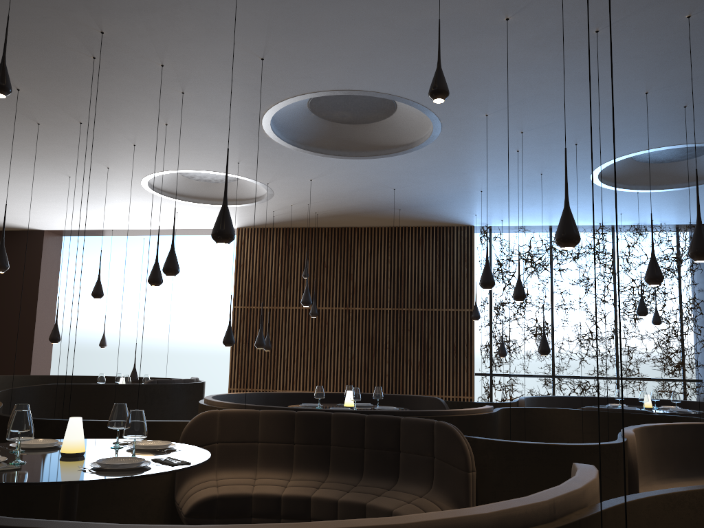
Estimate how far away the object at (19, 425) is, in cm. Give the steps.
Endpoints: (20, 403), (20, 442)
Real span ≈ 24.8 cm
Span in the image = 442 − 403 = 39 px
Focal length ≈ 610 px
Distance from the camera = focal length × real span / span in the image = 610 × 24.8 / 39 = 387.9 cm
